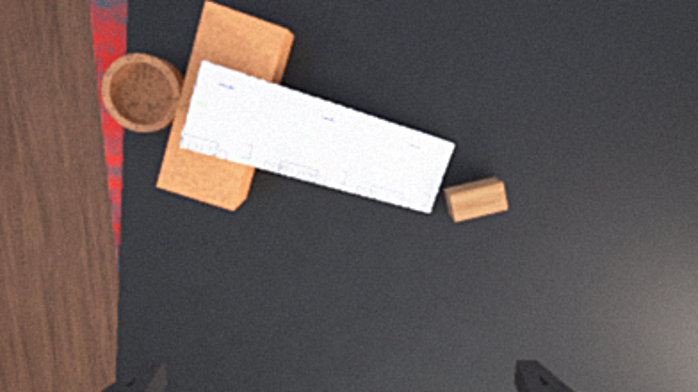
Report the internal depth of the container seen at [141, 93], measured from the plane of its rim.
~13 mm
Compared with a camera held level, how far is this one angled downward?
~79°
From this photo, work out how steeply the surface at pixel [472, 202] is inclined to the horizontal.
~0°
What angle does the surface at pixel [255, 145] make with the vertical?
~72°
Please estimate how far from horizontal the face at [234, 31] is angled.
~0°
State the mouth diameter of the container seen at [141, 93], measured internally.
~35 mm
